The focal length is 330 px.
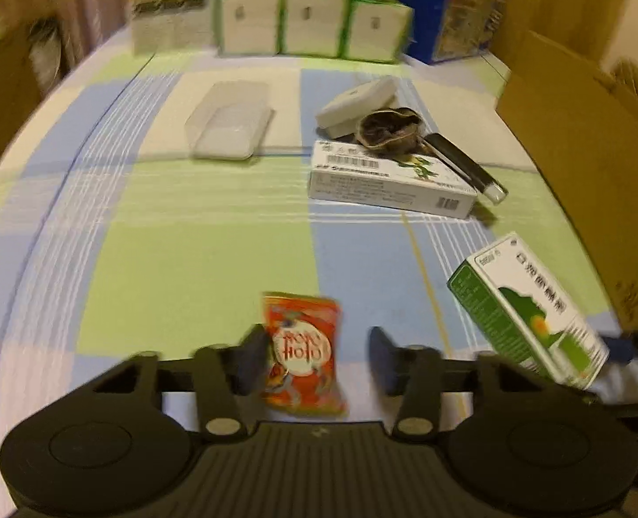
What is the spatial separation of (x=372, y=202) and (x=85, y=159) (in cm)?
26.2

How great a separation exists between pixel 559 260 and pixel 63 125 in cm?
52.3

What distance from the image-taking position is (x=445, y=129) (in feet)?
1.04

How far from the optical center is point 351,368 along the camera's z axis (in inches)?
6.62

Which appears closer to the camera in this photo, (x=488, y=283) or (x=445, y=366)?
(x=445, y=366)

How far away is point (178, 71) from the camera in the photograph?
0.34 meters

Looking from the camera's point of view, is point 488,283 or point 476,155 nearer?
point 488,283

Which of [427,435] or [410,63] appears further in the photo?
[410,63]

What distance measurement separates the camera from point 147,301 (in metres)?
0.18

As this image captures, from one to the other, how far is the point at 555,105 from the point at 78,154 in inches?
19.21

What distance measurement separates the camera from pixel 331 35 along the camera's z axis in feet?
1.18

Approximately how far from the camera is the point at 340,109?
247 millimetres

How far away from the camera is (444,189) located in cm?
22.3

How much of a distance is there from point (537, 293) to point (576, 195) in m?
0.17

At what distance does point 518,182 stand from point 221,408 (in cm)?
33.4

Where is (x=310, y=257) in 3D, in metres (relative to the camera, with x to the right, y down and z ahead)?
(-0.005, -0.001, 0.207)

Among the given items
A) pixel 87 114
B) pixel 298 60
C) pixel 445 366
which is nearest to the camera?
pixel 445 366

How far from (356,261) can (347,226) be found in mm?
29

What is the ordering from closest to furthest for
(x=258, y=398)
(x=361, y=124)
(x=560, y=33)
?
(x=258, y=398)
(x=361, y=124)
(x=560, y=33)

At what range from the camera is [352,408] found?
0.507 feet

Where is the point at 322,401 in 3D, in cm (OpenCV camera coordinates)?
(0.2, 6.4, 13.8)

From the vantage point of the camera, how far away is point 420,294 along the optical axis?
20.0 cm

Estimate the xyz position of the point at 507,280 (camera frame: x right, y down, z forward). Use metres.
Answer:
(0.113, 0.013, 0.174)
